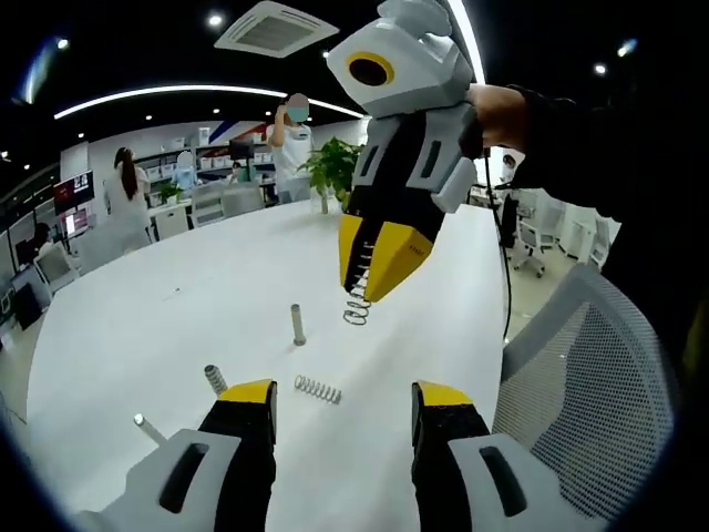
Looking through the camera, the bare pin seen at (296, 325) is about 283 mm away.
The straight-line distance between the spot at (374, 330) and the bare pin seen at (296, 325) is 111 mm.
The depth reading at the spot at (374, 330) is 324 mm.
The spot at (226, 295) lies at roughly 404 mm from the camera.
